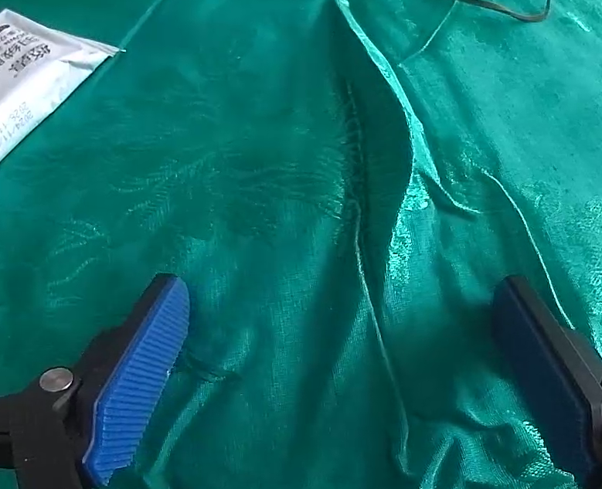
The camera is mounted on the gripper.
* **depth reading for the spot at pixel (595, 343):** 10.5 cm
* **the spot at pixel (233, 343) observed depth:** 11.7 cm
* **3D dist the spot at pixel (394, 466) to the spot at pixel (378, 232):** 6.0 cm
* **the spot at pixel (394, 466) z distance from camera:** 9.9 cm
